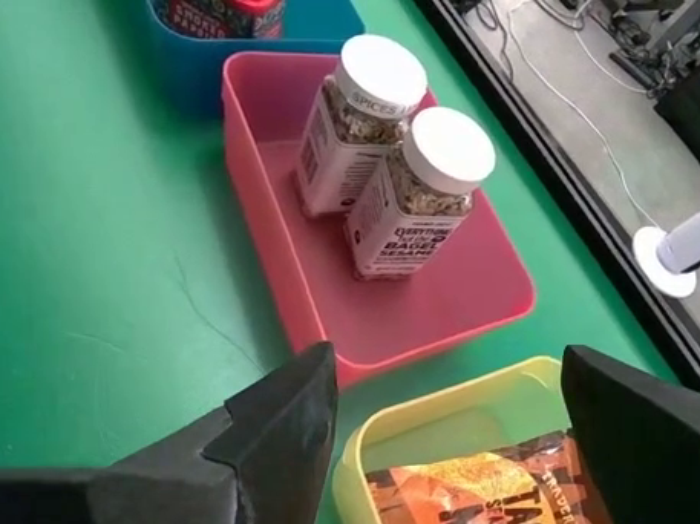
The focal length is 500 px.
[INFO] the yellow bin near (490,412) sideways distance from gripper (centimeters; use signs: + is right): 3.7
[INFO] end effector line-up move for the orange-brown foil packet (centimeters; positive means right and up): [3.7, -13.0]
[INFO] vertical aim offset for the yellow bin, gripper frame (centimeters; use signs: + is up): -12.1
